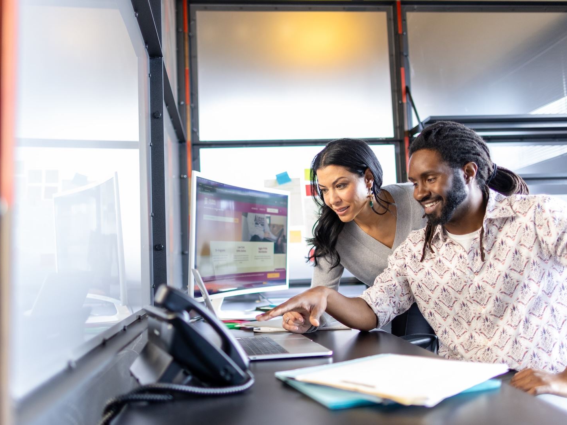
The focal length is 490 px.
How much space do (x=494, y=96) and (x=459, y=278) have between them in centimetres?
253

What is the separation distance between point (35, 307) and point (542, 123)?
3281mm

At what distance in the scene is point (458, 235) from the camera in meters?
1.39

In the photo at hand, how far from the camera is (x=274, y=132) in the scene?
3.25 m

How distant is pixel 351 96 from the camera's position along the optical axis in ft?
11.0

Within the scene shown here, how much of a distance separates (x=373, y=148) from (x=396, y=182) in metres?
0.28

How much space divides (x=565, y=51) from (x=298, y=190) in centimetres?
217

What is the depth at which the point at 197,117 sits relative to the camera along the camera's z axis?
3.16 m

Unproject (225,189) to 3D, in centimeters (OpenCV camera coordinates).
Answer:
(-20, -8, 164)

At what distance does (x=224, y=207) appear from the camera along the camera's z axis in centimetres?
164

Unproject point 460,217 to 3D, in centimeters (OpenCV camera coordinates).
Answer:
(49, 1, 138)

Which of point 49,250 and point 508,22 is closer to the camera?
point 49,250

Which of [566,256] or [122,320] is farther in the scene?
[566,256]

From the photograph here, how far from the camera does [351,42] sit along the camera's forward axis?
11.1ft

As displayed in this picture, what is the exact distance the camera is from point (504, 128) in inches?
121

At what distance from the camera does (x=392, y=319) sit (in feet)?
5.43

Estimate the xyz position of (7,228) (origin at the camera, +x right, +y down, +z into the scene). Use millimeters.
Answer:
(-225, 13, 385)

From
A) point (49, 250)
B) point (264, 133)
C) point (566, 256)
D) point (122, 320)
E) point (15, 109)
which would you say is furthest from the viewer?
point (264, 133)

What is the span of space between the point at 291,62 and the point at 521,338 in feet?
8.24

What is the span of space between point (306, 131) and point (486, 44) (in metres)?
1.43

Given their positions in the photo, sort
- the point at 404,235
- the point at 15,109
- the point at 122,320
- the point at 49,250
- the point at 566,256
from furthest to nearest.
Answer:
the point at 404,235 > the point at 566,256 > the point at 122,320 > the point at 49,250 > the point at 15,109

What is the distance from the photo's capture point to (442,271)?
4.51 feet

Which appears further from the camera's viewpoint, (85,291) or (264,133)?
(264,133)
